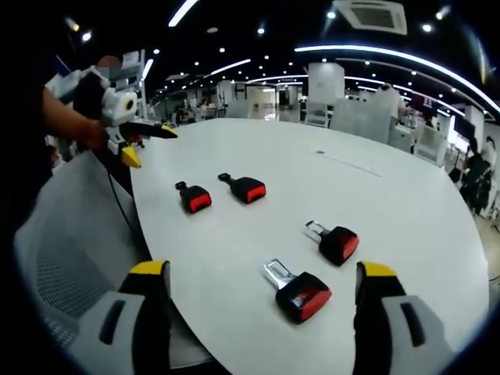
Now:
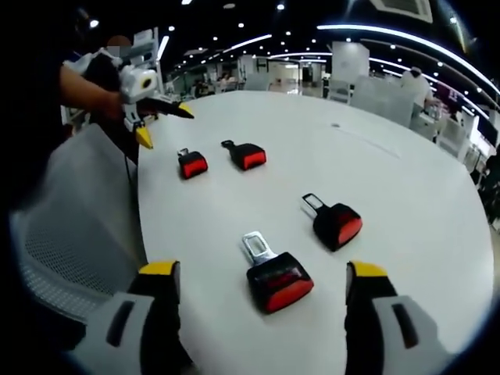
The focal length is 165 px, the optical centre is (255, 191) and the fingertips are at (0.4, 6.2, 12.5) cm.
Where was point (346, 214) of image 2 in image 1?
[346, 235]
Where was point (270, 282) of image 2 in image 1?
[297, 297]
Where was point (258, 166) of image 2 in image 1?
[259, 199]
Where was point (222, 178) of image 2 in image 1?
[227, 212]
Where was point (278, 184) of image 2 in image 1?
[280, 214]
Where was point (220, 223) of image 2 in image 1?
[237, 254]
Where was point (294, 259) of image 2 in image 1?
[313, 276]
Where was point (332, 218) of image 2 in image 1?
[335, 240]
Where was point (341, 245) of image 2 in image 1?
[345, 260]
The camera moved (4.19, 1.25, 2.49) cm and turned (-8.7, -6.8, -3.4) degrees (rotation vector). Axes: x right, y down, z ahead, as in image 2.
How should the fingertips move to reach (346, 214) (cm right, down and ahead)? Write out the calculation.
Same point in image 1: (346, 235)
Lens distortion: too large to triangulate
Depth ≈ 16.4 cm
Right of the camera ≈ 10.2 cm
Down from the camera ≈ 2.6 cm
From the fingertips = (right, down, depth) - fingertips = (10.2, 2.6, 16.4) - (0.4, 6.2, 12.5) = (9.8, -3.6, 3.9) cm
Between the fingers? no
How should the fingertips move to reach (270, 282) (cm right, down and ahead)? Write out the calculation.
Same point in image 1: (297, 297)
Lens distortion: too large to triangulate
Depth ≈ 12.2 cm
Right of the camera ≈ 1.2 cm
Down from the camera ≈ 7.6 cm
From the fingertips = (right, down, depth) - fingertips = (1.2, 7.6, 12.2) - (0.4, 6.2, 12.5) = (0.8, 1.4, -0.3) cm
Between the fingers? maybe
